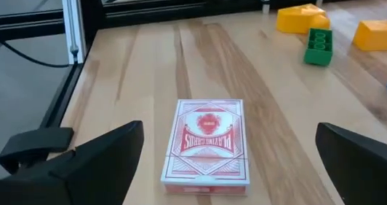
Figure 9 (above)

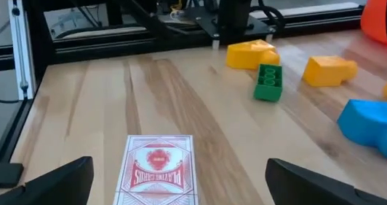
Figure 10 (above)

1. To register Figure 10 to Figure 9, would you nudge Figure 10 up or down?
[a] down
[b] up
b
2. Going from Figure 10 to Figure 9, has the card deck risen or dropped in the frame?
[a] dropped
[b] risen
b
